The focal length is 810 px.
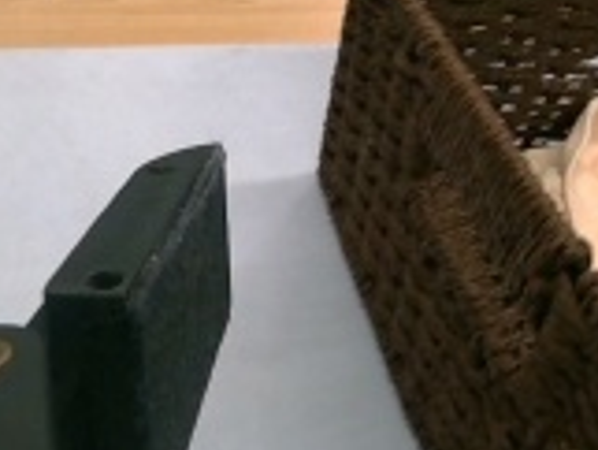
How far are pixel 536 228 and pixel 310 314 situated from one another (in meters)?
0.137

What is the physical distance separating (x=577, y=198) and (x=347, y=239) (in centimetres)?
9.8

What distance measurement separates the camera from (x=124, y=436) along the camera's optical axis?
2.98 inches

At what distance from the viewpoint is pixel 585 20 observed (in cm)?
34.5

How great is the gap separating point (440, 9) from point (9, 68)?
0.715 feet

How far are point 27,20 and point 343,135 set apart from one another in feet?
0.744

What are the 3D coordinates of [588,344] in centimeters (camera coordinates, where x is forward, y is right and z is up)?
(17.7, 6.4, -2.6)

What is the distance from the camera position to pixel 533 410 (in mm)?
204

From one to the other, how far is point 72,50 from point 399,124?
0.222m

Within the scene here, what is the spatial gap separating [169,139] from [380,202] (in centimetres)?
13.0

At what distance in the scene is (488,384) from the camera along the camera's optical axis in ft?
0.745

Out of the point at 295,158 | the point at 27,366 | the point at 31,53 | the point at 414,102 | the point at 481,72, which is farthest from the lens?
the point at 31,53

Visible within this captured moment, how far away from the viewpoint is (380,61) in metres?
0.279

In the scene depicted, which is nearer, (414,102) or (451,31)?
(414,102)

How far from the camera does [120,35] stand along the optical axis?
460 millimetres

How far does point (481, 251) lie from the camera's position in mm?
229

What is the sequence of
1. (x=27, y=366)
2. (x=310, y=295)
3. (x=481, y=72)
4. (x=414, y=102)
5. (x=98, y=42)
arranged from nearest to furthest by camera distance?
(x=27, y=366) → (x=414, y=102) → (x=310, y=295) → (x=481, y=72) → (x=98, y=42)

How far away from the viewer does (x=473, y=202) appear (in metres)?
0.222

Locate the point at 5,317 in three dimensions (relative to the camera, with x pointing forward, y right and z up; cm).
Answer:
(29.9, -10.4, -3.2)

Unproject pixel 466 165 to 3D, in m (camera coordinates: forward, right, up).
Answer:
(0.224, 0.047, 0.017)

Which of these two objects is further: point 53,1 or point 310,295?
point 53,1

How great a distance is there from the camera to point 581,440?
186 mm

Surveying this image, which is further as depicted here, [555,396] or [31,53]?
[31,53]
